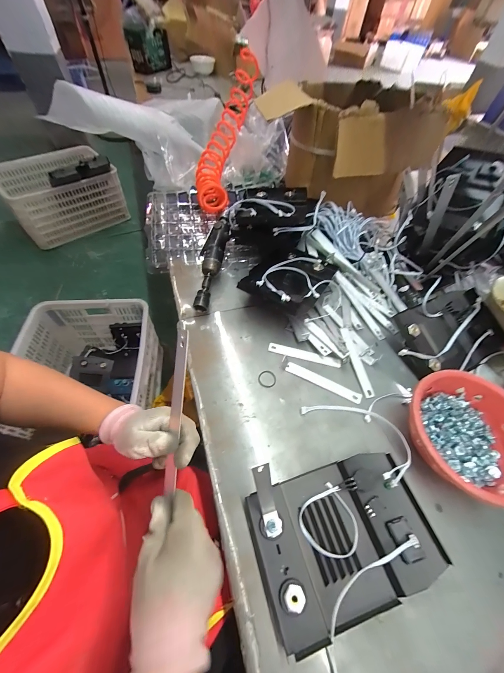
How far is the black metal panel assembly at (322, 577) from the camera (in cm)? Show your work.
Endpoints: (263, 586), (416, 500)
Actual size ≈ 21.9 cm
Apparent size = sqrt((416 - 263)^2 + (586 - 500)^2) = 176 px
Focal length ≈ 260 px
Distance = focal length * actual size / apparent size = 260 * 21.9 / 176 = 32.4 cm
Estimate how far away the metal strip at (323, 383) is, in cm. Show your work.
Endpoints: (286, 365), (361, 400)
Actual size ≈ 14.8 cm
Apparent size = sqrt((361 - 286)^2 + (400 - 365)^2) = 83 px
Distance = focal length * actual size / apparent size = 260 * 14.8 / 83 = 46.4 cm
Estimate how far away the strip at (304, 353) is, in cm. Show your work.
Endpoints: (268, 347), (341, 364)
Actual size ≈ 14.2 cm
Apparent size = sqrt((341 - 268)^2 + (364 - 347)^2) = 75 px
Distance = focal length * actual size / apparent size = 260 * 14.2 / 75 = 49.2 cm
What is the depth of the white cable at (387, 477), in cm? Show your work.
Endpoints: (303, 407), (396, 486)
Actual size ≈ 19.2 cm
Apparent size = sqrt((396 - 303)^2 + (486 - 407)^2) = 122 px
Distance = focal length * actual size / apparent size = 260 * 19.2 / 122 = 40.9 cm
